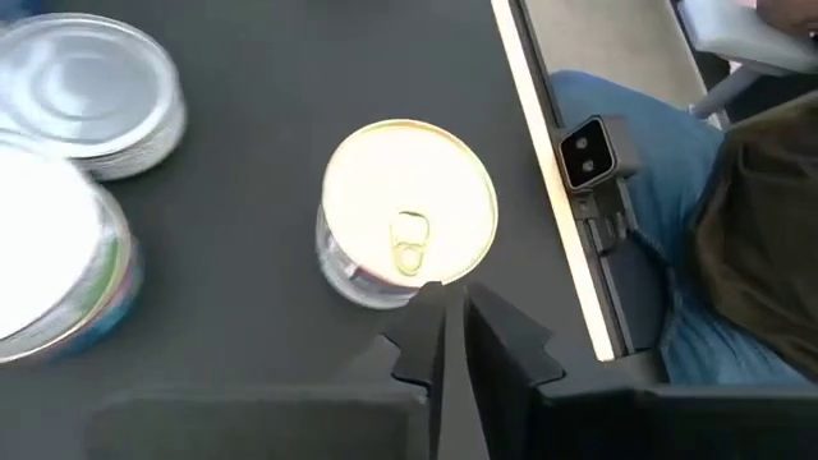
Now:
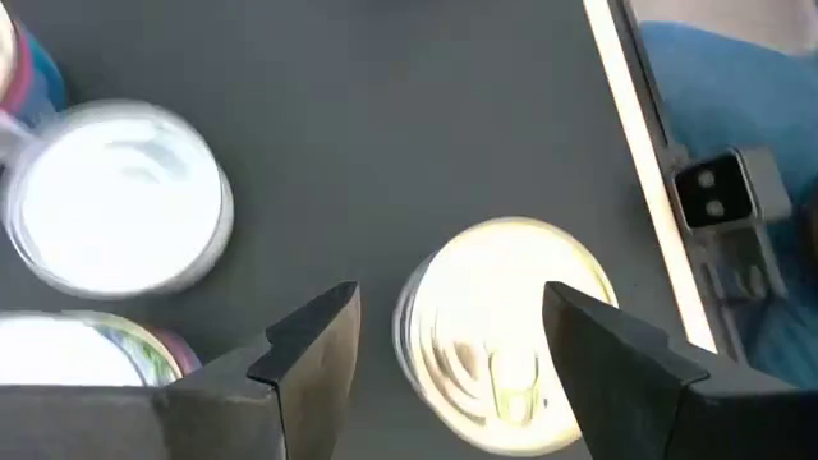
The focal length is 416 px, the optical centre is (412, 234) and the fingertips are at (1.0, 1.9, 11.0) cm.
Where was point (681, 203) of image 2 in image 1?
[565, 165]
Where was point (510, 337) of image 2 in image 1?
[410, 203]
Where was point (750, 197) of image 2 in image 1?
[610, 153]
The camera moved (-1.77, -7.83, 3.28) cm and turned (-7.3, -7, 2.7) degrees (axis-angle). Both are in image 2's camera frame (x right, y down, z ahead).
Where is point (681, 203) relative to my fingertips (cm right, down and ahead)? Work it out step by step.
In image 1: (565, 165)
Lens distortion: small
Corrected for the turn = (565, 165) rotated by (7.3, 7, -2.7) degrees = (627, 94)
Shift in y = 94 - 203 = -109 px
Pixels from centre = 94 - 234 = -140 px
Depth = (focal length × move down - pixels from centre × move ahead) / shift = (416 × (-7.83) - (-140) × 3.28) / (-109) = (-3257.28 - (-459.2)) / (-109) = -2798.08 / (-109) = 25.7 cm
Right of the camera ≈ 16.9 cm
Down from the camera ≈ -1.9 cm
Offset = (right, down, depth) - fingertips = (16.9, -1.9, 25.7) - (1.0, 1.9, 11.0) = (15.9, -3.8, 14.7) cm
Between the fingers? no
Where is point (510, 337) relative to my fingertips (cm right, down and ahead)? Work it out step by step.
In image 1: (410, 203)
Lens distortion: small
Corrected for the turn = (410, 203) rotated by (7.3, 7, -2.7) degrees = (459, 147)
Shift in y = 147 - 337 = -190 px
Pixels from centre = 147 - 234 = -87 px
Depth = (focal length × move down - pixels from centre × move ahead) / shift = (416 × (-7.83) - (-87) × 3.28) / (-190) = (-3257.28 - (-285.36)) / (-190) = -2971.92 / (-190) = 15.6 cm
Right of the camera = (x - centre x) × depth / focal length = (510 - 412) × 15.6 / 416 = 3.7 cm
Down from the camera = (y - centre y) × depth / focal length = (337 - 234) × 15.6 / 416 = 3.9 cm
Offset = (right, down, depth) - fingertips = (3.7, 3.9, 15.6) - (1.0, 1.9, 11.0) = (2.7, 2.0, 4.6) cm
Between the fingers? no
